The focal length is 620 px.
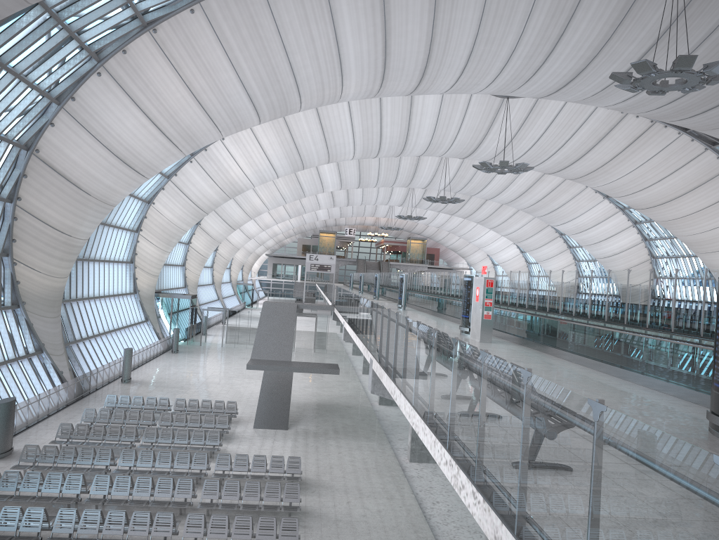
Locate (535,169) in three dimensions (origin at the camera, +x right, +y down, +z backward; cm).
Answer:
(1466, -840, -5191)

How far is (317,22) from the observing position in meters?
24.9

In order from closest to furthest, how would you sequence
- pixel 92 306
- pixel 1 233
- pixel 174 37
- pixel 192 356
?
1. pixel 174 37
2. pixel 1 233
3. pixel 92 306
4. pixel 192 356

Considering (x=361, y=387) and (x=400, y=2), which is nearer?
(x=400, y=2)

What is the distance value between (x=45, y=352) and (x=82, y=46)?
14074 mm

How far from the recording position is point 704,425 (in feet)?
26.1

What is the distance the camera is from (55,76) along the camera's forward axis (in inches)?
876

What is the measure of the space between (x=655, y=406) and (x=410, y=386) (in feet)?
12.4

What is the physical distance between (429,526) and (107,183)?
20.4m

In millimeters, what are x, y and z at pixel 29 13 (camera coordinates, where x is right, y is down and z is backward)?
(-9857, -7636, -18579)

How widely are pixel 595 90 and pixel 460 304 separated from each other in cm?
1497

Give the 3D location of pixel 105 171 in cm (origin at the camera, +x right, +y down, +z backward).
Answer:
(-1116, -431, -2738)

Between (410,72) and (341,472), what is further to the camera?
(410,72)

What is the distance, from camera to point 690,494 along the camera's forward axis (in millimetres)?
2236

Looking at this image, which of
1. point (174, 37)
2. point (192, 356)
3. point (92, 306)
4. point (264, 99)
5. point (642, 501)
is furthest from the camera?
point (192, 356)

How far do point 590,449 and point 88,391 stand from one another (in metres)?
31.3

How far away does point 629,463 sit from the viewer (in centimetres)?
266

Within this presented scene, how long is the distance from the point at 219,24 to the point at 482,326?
15426 mm

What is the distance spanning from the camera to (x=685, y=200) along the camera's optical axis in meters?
47.9

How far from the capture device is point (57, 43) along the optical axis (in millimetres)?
20462

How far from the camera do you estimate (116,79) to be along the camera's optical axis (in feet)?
79.4

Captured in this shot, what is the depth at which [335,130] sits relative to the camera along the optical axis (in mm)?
43973
